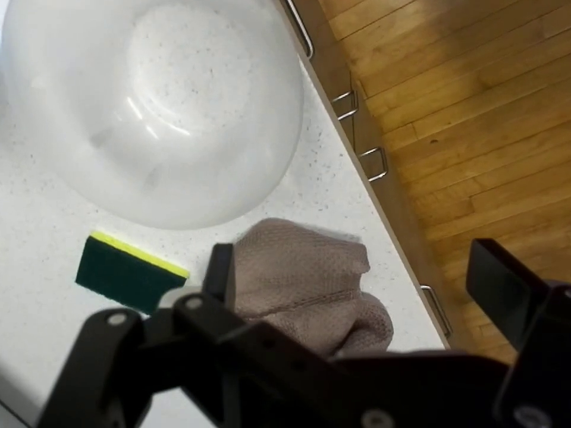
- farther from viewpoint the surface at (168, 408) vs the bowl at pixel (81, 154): The surface at (168, 408)
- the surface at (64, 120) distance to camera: 34.6 cm
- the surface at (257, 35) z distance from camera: 32.0 cm
